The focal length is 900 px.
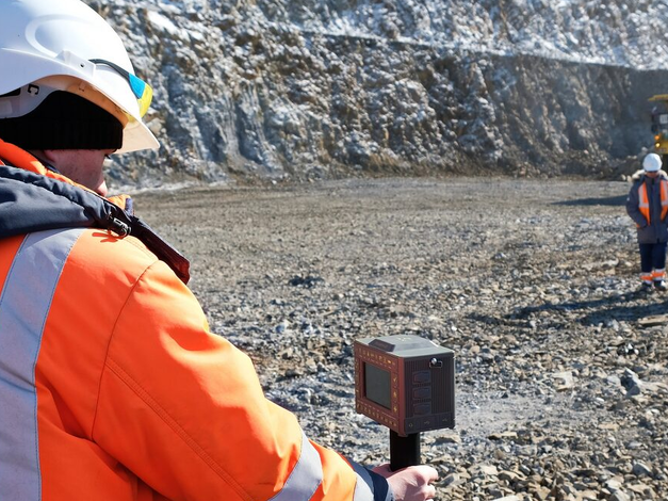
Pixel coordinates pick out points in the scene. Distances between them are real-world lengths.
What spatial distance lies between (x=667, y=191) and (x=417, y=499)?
8193mm

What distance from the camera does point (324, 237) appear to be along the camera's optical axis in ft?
46.6

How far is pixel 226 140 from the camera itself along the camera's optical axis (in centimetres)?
2477

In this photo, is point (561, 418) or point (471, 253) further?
point (471, 253)

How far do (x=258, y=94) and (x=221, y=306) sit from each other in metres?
17.4

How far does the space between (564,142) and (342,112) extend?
7.83m

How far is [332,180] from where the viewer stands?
82.4ft

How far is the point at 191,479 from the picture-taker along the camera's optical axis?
1389 millimetres

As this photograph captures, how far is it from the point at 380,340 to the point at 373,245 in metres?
11.1

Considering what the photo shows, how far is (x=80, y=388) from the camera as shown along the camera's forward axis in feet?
4.43

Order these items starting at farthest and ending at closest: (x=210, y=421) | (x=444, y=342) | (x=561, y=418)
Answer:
(x=444, y=342), (x=561, y=418), (x=210, y=421)

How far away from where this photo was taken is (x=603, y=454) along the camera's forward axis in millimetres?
4887

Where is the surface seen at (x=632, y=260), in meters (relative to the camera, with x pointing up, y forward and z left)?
(-0.13, 11.18, -3.78)

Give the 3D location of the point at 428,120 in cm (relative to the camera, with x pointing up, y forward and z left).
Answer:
(402, 2810, -297)

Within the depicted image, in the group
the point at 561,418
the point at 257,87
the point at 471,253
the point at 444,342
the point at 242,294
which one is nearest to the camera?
the point at 561,418

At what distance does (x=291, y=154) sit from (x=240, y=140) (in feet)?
4.87

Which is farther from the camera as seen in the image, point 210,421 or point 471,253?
point 471,253

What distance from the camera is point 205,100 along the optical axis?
2479 centimetres

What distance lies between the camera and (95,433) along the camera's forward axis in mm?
1372

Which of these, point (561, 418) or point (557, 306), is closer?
point (561, 418)

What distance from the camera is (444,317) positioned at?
847 cm

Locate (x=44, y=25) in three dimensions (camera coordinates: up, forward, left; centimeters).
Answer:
(40, 166, 51)

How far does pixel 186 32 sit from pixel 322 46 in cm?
432
